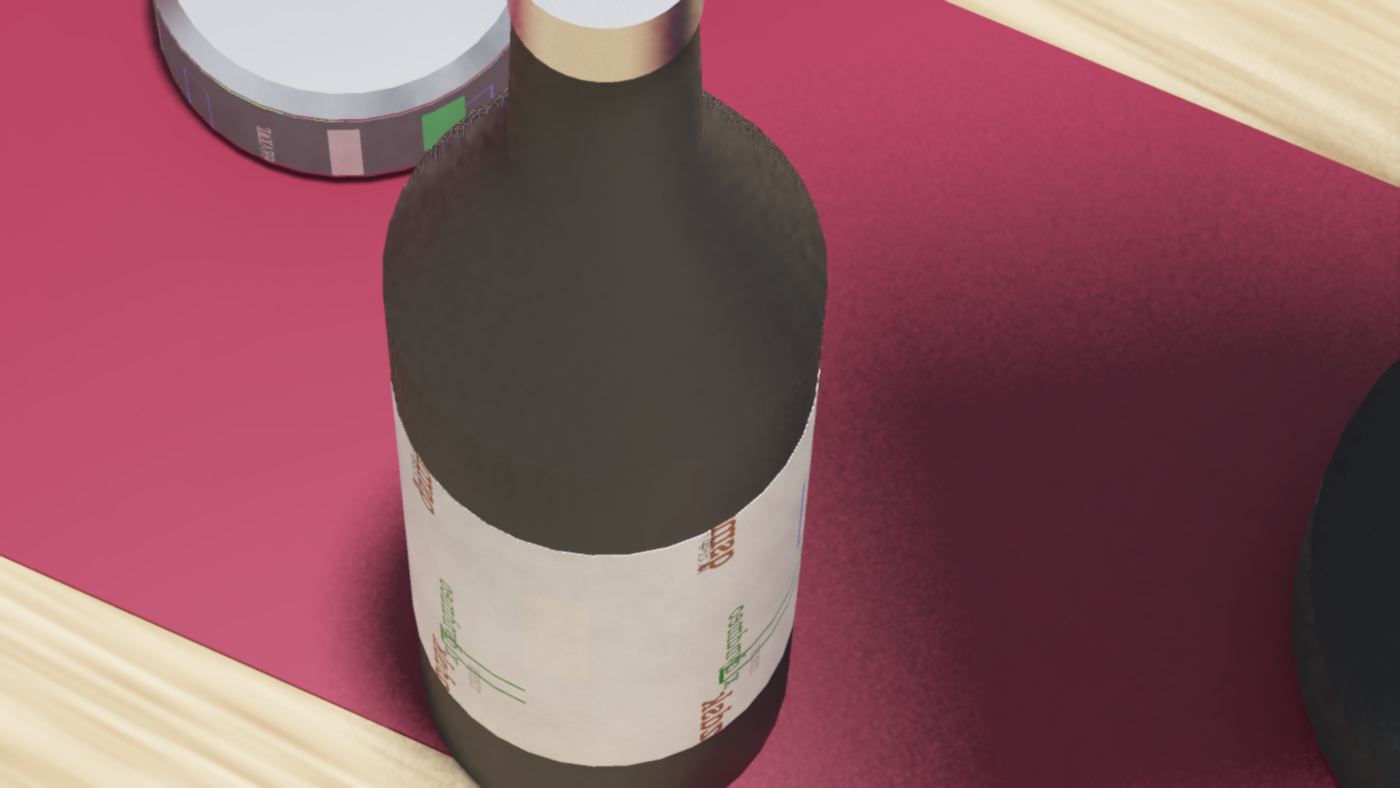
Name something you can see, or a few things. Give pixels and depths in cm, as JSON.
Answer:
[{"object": "bottle", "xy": [604, 409], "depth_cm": 79.1}]

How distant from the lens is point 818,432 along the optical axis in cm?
100.8

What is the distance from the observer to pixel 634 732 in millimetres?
918

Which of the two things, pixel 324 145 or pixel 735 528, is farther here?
pixel 324 145

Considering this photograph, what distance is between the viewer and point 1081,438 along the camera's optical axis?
1008 millimetres

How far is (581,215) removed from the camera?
76.2 cm

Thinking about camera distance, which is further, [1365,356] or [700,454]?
[1365,356]

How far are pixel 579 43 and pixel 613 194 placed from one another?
1.92 inches

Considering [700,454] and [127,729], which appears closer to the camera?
[700,454]

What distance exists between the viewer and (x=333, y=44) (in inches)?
39.49

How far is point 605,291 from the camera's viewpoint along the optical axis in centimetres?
77.3

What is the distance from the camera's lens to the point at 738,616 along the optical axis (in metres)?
0.887

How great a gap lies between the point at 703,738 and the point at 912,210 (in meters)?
0.148

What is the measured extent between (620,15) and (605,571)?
6.31 inches

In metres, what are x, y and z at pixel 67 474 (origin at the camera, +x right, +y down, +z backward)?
(-0.132, 0.017, -1.001)

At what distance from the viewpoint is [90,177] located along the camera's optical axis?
102.9 centimetres

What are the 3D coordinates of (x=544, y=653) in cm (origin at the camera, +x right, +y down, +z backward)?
(-2.9, 4.8, -88.2)

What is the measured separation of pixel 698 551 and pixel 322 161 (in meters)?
0.209
